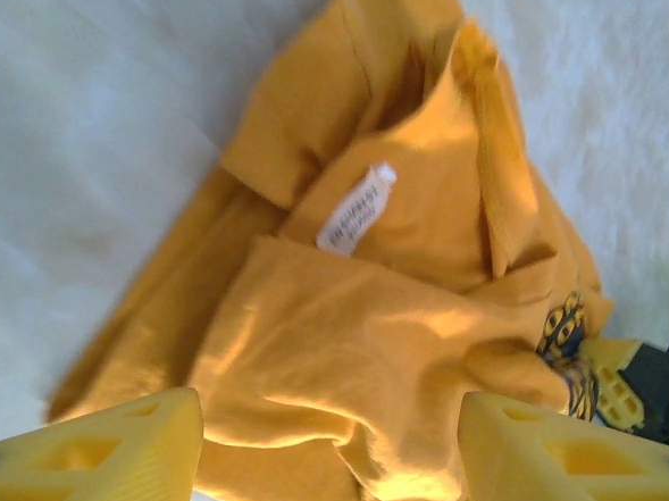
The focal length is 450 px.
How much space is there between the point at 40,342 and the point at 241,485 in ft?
0.298

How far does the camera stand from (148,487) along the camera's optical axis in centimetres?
6.9

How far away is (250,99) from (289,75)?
0.065 feet

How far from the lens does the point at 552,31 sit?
31.3 cm

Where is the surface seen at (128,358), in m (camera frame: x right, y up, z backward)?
(-0.072, -0.038, -0.155)

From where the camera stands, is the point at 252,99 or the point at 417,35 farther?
the point at 417,35

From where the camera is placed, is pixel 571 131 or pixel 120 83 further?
pixel 571 131

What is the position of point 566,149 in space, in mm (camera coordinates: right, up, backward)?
(172, 75, -332)

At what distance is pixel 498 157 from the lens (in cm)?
19.9

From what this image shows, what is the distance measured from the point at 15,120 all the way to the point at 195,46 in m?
0.068

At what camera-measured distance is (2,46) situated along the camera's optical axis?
0.441 ft

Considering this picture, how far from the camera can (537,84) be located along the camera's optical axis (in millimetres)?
306

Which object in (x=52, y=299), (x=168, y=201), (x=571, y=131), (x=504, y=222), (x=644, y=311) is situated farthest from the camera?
(x=644, y=311)

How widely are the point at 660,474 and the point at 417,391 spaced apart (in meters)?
0.131

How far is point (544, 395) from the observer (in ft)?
0.706

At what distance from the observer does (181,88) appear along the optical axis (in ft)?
0.546

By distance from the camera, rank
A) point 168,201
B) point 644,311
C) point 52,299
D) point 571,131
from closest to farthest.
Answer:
point 52,299 < point 168,201 < point 571,131 < point 644,311

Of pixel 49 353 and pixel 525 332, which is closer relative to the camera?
pixel 49 353

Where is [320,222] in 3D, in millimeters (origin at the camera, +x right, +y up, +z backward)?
(-6, 11, -180)

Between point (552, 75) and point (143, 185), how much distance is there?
290mm

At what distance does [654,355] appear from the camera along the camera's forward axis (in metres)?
0.316

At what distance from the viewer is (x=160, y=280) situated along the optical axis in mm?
161

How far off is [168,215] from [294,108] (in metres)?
0.066
